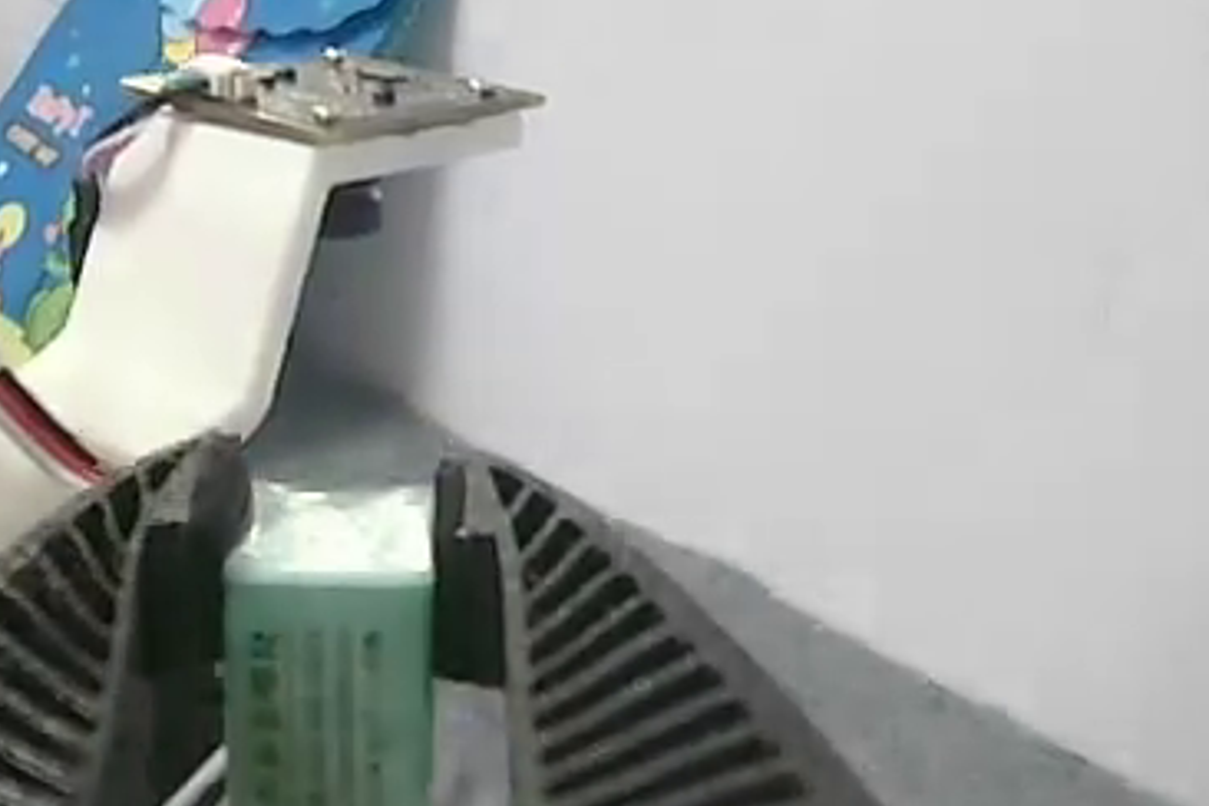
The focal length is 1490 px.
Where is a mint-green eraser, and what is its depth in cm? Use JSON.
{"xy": [328, 583], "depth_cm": 11.3}
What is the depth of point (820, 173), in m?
0.539
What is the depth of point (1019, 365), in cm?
50.2
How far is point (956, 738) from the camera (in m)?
0.485
